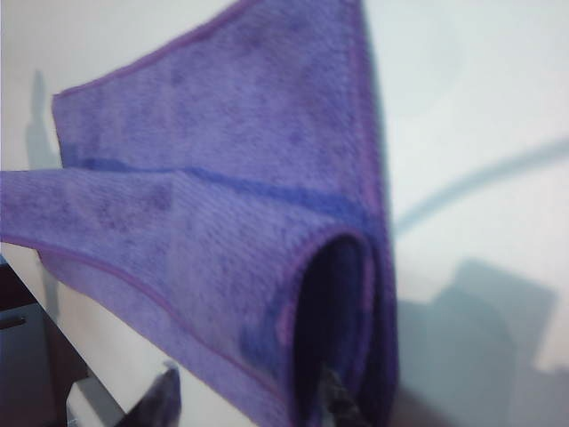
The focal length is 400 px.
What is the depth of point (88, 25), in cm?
25.5
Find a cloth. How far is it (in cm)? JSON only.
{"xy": [212, 208], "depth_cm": 15.1}
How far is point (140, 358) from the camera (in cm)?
26.8
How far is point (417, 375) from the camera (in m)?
0.111
